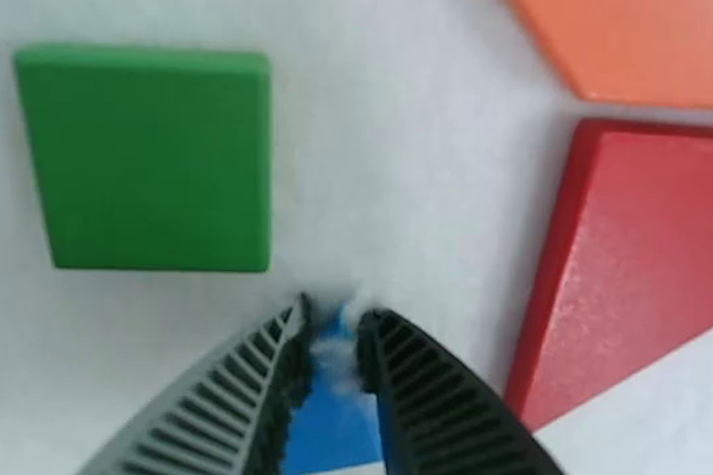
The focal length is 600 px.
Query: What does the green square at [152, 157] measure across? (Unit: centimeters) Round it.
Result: I'd estimate 4 cm.
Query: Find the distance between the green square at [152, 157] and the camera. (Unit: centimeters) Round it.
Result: Close to 10 cm.
